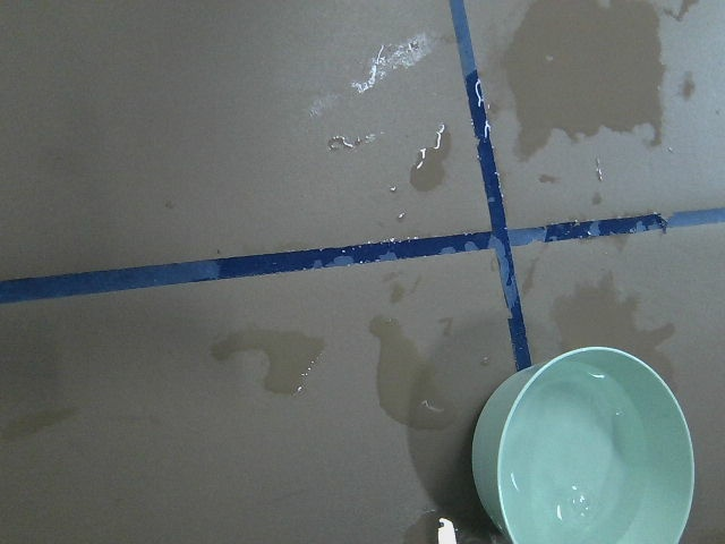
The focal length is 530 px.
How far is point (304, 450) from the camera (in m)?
0.258
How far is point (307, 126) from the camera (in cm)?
27.9
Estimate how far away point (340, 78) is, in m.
0.289
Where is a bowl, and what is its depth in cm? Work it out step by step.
Location: (582, 444)
Opposite edges: (472, 445), (691, 445)
Span in the image = 691 - 472 = 219 px
Real span ≈ 11.8 cm
Distance from the camera = focal length × real span / span in the image = 530 × 11.8 / 219 = 28.6 cm
